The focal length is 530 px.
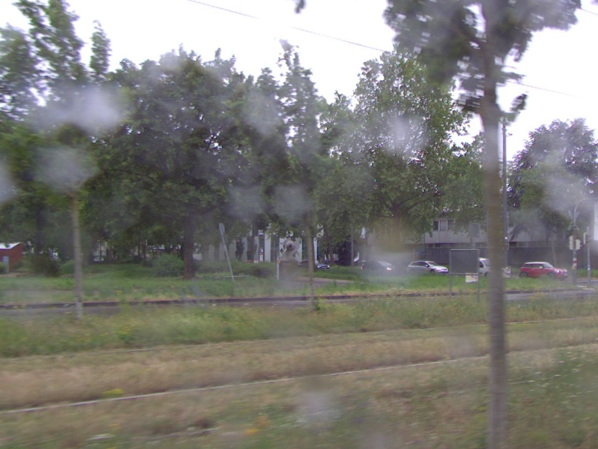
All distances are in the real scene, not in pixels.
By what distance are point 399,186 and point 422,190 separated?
1844mm

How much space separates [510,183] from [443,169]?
1105 inches

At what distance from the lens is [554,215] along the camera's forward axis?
5633 centimetres

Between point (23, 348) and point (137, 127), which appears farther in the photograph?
point (137, 127)

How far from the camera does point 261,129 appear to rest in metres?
12.8

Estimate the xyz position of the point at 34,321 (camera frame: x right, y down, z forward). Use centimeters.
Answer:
(-449, 161, 927)

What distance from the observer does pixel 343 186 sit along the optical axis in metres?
41.7

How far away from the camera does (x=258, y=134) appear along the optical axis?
12.8 meters

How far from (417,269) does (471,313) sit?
3246 centimetres

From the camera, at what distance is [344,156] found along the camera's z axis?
4797 cm

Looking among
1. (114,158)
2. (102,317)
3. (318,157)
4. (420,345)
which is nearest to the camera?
(420,345)

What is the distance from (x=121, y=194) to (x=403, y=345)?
21453 millimetres

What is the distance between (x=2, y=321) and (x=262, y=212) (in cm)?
1940

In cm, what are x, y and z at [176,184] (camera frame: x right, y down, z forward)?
(-611, -189, 2721)

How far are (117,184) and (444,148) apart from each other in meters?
24.6

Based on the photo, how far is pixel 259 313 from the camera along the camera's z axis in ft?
37.3

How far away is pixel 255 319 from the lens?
10.9 m

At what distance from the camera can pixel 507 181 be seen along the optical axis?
6700 centimetres

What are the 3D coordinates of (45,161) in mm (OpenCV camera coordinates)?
(-5083, -1220, 11135)

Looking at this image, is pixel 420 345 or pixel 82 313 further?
pixel 82 313

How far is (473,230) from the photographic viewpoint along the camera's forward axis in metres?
25.3

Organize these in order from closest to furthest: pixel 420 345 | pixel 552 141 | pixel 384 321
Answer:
1. pixel 420 345
2. pixel 384 321
3. pixel 552 141

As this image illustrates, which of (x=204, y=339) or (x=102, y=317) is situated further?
(x=102, y=317)
